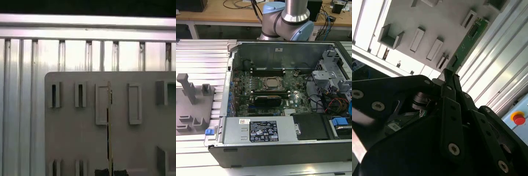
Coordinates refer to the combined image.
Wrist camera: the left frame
Q1. camera to the grey holder tray at [83, 138] distance pls
Measure in metres. Round it. Answer in a sentence.
A1. Its depth is about 0.36 m.

Q2. What's the distance to pixel [5, 155] from the camera position, in metres? Round it. Tell me briefly.
A2. Depth: 0.37 m.

Q3. Next: depth of pixel [124, 10] minus depth of pixel [162, 24]. Measure in metres. Round it. Tell me briefly.
A3. Around 0.83 m, I think.

Q4. From this vantage point, how far off is pixel [91, 122], in metres? Round it. Answer in a sentence.
A4. It's roughly 0.36 m from the lens.

